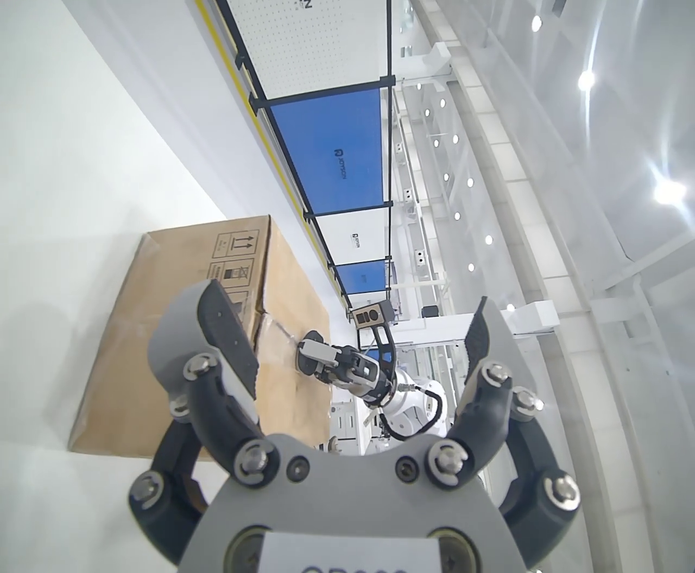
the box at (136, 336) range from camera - 23.8 cm
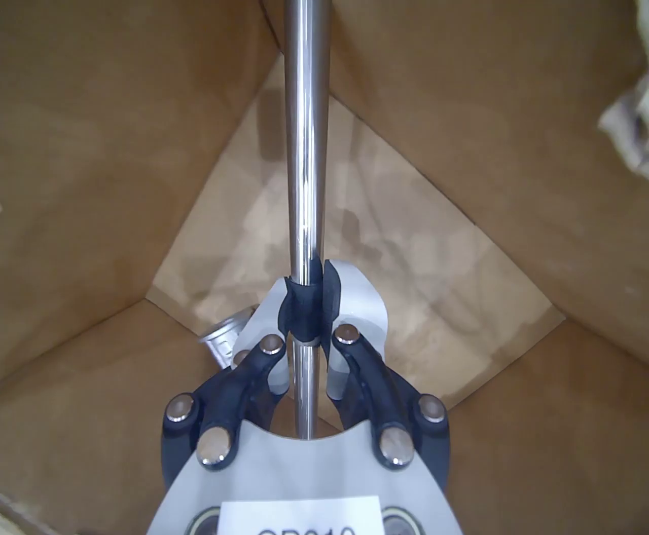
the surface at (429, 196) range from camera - 18.2 cm
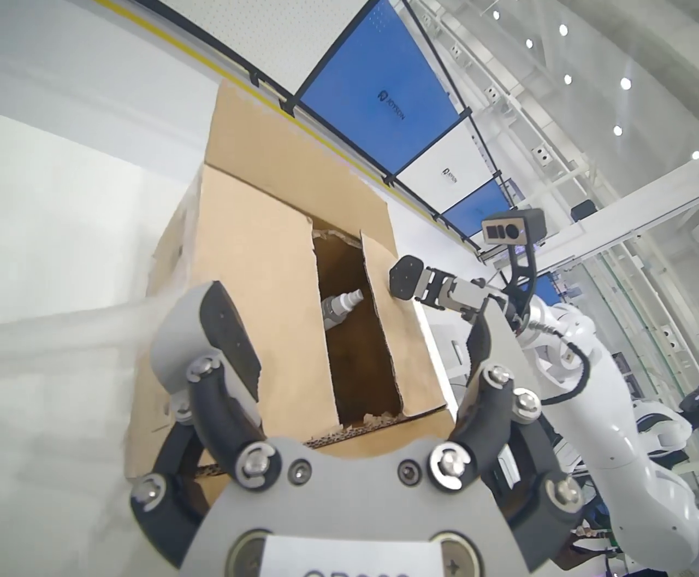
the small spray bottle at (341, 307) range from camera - 34.6 cm
